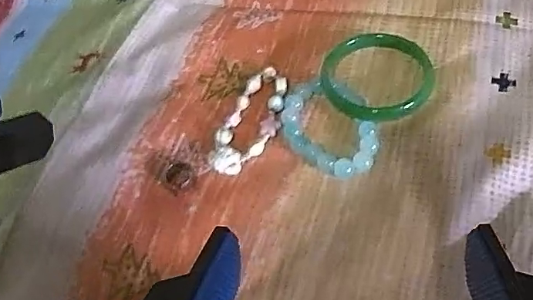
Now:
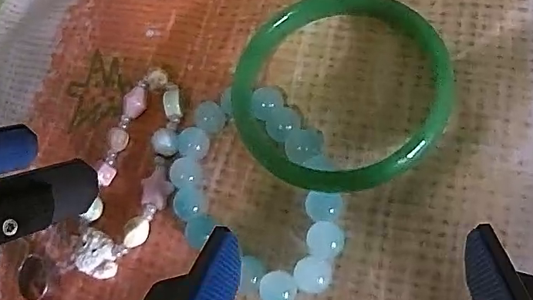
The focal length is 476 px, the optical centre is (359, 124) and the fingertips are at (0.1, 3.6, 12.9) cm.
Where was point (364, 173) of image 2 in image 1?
[390, 111]
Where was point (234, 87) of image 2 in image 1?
[320, 74]
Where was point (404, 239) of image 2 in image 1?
[410, 145]
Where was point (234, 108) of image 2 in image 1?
[321, 84]
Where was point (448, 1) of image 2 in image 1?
[432, 40]
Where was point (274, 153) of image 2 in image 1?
[343, 103]
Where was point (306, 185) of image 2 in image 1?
[361, 117]
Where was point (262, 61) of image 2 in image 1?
[333, 66]
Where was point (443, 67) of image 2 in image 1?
[430, 71]
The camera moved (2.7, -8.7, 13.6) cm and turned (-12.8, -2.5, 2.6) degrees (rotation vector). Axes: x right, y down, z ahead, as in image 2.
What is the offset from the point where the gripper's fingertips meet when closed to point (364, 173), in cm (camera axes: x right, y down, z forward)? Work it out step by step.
Match in image 1: (390, 111)
Lens distortion: small
With the camera's turn undone = (390, 111) rotated by (12.8, 2.5, -2.6) degrees = (409, 0)
Disparity in y = 0 - 173 = -173 px
Pixels from centre = 0 - 124 = -124 px
Depth = (focal length · move down - pixels from centre · move ahead) / disparity = (476 · (-8.7) - (-124) · 13.6) / (-173) = (-4141.2 - (-1686.4)) / (-173) = -2454.8 / (-173) = 14.2 cm
Right of the camera = (x - centre x) · depth / focal length = (364 - 359) · 14.2 / 476 = 0.1 cm
Down from the camera = (y - centre y) · depth / focal length = (173 - 124) · 14.2 / 476 = 1.5 cm
From the fingertips = (right, down, depth) - fingertips = (0.1, 1.5, 14.2) - (0.1, 3.6, 12.9) = (0.0, -2.1, 1.3) cm
Would the fingertips close on that exact spot? no
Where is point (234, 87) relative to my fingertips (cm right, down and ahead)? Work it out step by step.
Match in image 1: (320, 74)
Lens distortion: small
With the camera's turn undone = (320, 74) rotated by (12.8, 2.5, -2.6) degrees = (335, -36)
Disparity in y = -36 - 87 = -123 px
Pixels from centre = -36 - 124 = -160 px
Depth = (focal length · move down - pixels from centre · move ahead) / disparity = (476 · (-8.7) - (-160) · 13.6) / (-123) = (-4141.2 - (-2176)) / (-123) = -1965.2 / (-123) = 16.0 cm
Right of the camera = (x - centre x) · depth / focal length = (234 - 359) · 16.0 / 476 = -4.2 cm
Down from the camera = (y - centre y) · depth / focal length = (87 - 124) · 16.0 / 476 = -1.2 cm
From the fingertips = (right, down, depth) - fingertips = (-4.2, -1.2, 16.0) - (0.1, 3.6, 12.9) = (-4.3, -4.8, 3.1) cm
Would the fingertips close on that exact spot? no
